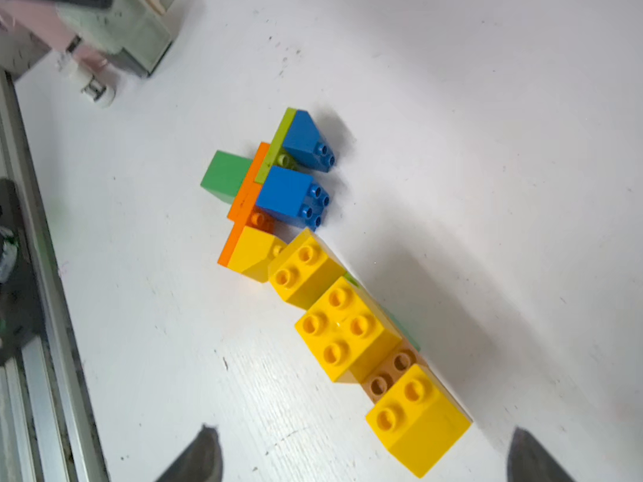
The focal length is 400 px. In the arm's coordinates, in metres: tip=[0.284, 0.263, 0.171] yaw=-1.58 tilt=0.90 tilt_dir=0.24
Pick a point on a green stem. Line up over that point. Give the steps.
Green stem: at (279, 145)
Where the gripper would land: (409, 434)
Gap right in the image ≈ -0.103 m
Gap up in the image ≈ 0.184 m
Image right, in the arm's axes = (cos(yaw), sin(yaw)) = (cos(-1.58), sin(-1.58)) = (-0.009, -1.000)
Image up, in the arm's axes = (-sin(yaw), cos(yaw)) = (1.000, -0.009)
Move = gap right × image right + gap up × image up = -0.103 × (-0.009, -1.000) + 0.184 × (1.000, -0.009) = (0.185, 0.101) m
Target = tip + move = (0.284, 0.263) + (0.185, 0.101) = (0.469, 0.364) m
Length of the move = √(0.185² + 0.101²) = 0.211 m
Lined up before the move (within 0.02 m)? 0.211 ≥ 0.02, so no
